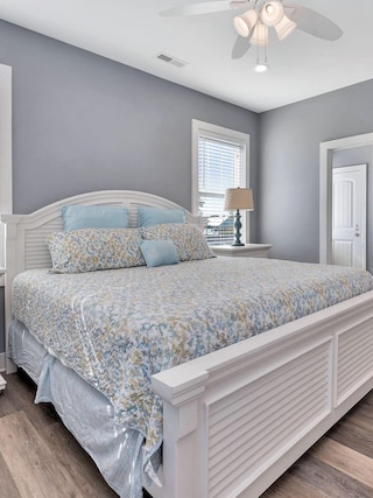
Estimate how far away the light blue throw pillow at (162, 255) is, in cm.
266.2
